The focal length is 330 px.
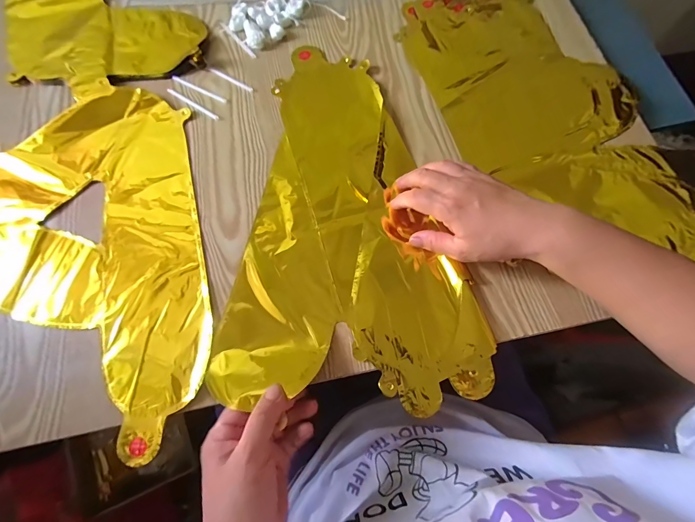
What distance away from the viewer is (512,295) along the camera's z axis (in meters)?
0.338

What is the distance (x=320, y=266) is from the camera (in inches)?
13.74

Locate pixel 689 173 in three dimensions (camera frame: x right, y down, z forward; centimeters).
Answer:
(70.8, -18.0, 69.4)

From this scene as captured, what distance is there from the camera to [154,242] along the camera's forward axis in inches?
14.33

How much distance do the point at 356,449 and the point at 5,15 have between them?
73.6 centimetres

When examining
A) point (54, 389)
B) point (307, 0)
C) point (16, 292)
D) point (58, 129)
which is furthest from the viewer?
point (307, 0)

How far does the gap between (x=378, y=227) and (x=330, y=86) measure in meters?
0.198

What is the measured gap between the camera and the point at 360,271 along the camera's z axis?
13.51 inches

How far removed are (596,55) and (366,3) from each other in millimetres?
320

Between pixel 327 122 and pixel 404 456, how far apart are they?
377mm

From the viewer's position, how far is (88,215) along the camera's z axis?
374mm

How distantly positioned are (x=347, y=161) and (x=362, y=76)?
12.6cm

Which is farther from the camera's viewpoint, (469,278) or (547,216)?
(469,278)

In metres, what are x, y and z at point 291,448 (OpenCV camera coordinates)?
(-0.050, 0.168, 0.300)

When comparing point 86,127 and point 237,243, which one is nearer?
point 237,243

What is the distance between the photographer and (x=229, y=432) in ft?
0.862

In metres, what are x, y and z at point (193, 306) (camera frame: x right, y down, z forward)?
(-0.155, 0.046, 0.336)

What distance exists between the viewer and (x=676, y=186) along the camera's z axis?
1.230 feet

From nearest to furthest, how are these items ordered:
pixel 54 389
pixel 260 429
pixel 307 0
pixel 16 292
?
1. pixel 260 429
2. pixel 54 389
3. pixel 16 292
4. pixel 307 0

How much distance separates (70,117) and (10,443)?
1.172ft

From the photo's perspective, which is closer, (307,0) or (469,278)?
(469,278)

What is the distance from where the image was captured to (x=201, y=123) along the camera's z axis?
1.361 ft

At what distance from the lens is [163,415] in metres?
0.302
